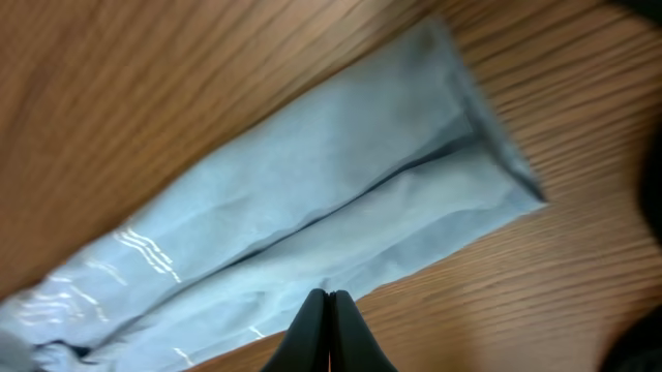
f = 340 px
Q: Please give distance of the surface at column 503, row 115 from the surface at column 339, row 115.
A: 8.6 cm
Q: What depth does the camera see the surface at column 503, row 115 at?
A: 17.3 cm
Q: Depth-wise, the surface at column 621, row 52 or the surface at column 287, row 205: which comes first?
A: the surface at column 621, row 52
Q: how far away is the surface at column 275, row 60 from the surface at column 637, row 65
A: 17.1 cm
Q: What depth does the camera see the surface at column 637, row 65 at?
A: 15.0 cm
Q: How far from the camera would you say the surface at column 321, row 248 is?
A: 23.0 cm
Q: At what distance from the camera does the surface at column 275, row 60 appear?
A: 17.9 cm
